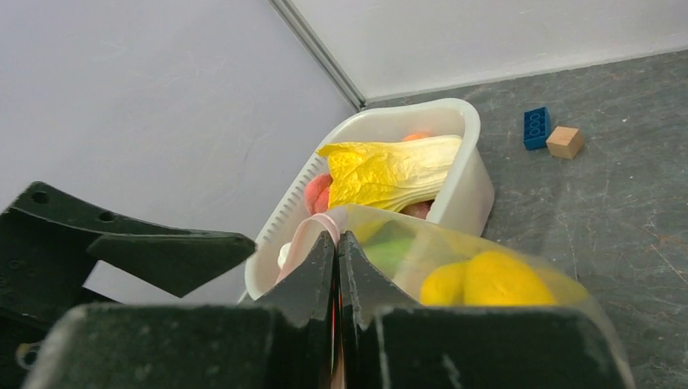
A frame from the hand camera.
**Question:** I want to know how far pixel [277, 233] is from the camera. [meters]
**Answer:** 0.57 meters

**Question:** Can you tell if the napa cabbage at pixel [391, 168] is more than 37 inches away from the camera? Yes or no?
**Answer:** No

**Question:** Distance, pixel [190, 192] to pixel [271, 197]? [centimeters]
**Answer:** 19 centimeters

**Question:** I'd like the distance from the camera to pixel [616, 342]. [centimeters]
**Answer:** 34 centimeters

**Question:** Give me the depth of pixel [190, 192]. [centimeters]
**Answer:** 75 centimeters

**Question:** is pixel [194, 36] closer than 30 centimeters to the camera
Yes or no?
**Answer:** No

